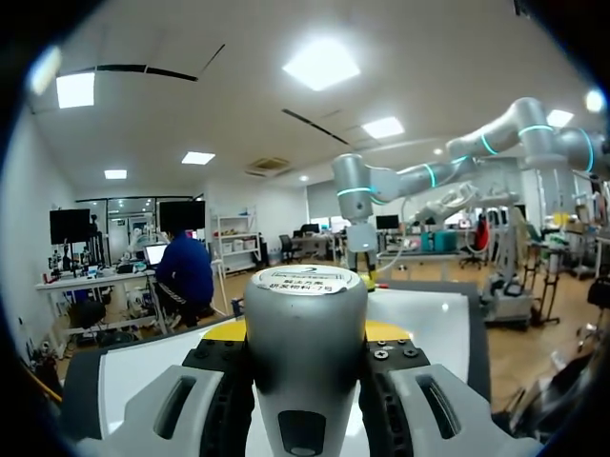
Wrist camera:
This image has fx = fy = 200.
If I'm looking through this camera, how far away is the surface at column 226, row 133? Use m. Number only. 2.75
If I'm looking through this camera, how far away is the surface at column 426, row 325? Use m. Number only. 0.40
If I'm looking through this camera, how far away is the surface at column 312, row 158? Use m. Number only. 4.40
